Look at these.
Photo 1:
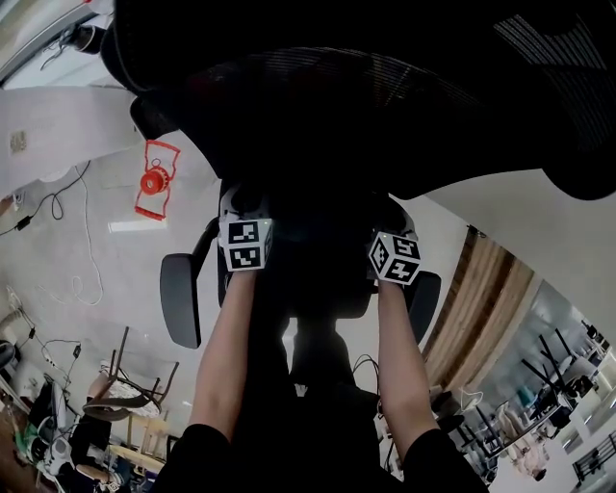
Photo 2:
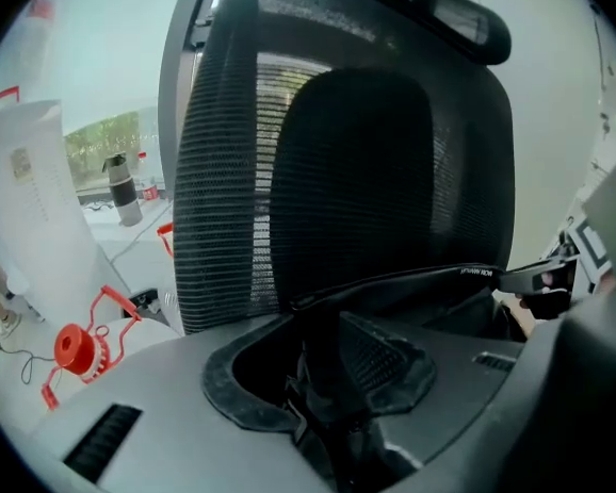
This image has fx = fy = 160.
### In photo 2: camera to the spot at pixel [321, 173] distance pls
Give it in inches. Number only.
3.6

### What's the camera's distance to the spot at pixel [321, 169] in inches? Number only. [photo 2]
3.6

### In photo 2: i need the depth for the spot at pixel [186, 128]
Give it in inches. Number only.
2.4

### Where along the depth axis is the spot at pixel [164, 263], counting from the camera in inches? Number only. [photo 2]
13.0

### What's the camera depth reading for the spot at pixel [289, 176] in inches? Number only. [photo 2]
3.4

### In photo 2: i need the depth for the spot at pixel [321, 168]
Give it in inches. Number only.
3.6

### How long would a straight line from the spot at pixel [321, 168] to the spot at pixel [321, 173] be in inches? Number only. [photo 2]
0.1

